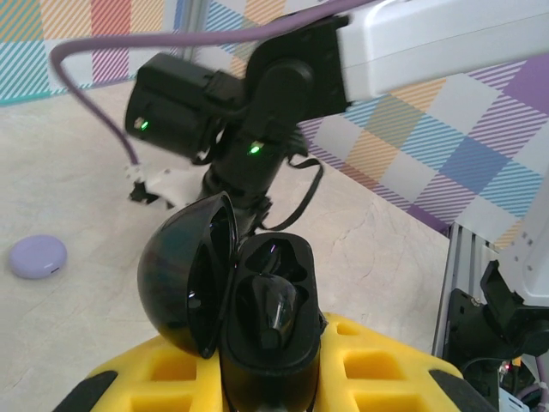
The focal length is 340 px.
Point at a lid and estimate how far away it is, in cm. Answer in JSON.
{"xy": [187, 257], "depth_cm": 6.4}
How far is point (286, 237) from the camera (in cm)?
9.8
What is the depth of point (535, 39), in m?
0.198
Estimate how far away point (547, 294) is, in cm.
33.4
